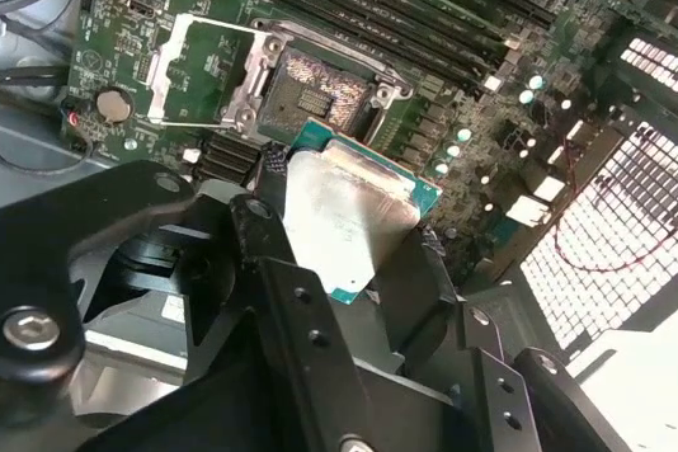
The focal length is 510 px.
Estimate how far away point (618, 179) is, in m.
0.275
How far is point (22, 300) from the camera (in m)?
0.064
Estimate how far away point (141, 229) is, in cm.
9.4
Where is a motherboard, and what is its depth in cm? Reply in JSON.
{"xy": [445, 53], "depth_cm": 28.8}
